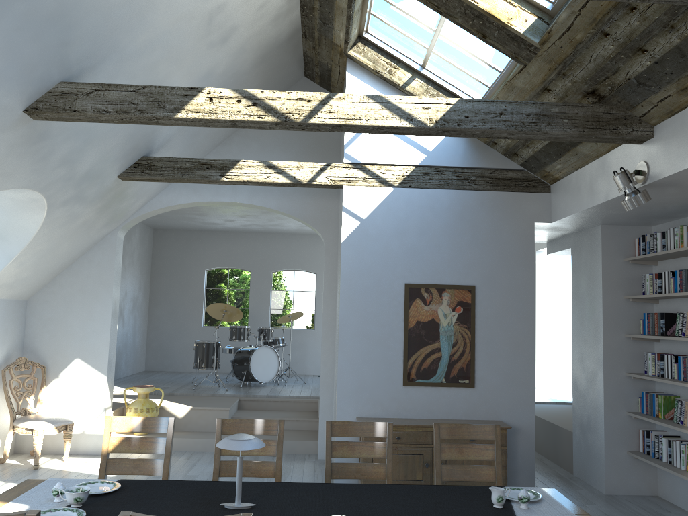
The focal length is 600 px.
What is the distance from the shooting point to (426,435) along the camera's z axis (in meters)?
5.70

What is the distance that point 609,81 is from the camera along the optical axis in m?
4.21

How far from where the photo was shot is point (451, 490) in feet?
11.2

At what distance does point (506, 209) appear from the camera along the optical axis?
630 centimetres

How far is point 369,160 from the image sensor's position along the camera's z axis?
629cm

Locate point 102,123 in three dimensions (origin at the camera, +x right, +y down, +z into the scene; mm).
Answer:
(-2076, -1152, 5121)

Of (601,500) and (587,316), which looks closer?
(601,500)

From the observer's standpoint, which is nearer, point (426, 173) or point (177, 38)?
point (177, 38)

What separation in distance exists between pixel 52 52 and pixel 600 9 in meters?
3.51

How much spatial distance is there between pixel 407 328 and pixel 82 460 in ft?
13.2

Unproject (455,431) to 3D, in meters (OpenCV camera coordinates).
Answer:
(0.77, 1.20, 4.14)

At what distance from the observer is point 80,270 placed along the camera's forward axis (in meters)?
7.31

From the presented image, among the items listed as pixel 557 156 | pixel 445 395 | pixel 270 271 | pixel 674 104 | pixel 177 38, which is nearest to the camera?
pixel 674 104

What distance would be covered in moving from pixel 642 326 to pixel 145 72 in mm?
5334

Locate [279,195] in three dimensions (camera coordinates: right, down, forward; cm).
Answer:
(-81, -78, 750)

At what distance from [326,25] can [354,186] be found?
5.35 feet

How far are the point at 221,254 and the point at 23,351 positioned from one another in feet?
18.5

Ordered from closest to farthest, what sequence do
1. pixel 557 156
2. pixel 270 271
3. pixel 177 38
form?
pixel 177 38
pixel 557 156
pixel 270 271

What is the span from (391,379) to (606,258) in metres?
2.61

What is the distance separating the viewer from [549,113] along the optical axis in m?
4.37

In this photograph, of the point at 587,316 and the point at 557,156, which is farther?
the point at 587,316

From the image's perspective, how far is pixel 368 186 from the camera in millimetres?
6293

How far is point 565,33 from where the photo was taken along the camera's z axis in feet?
13.2
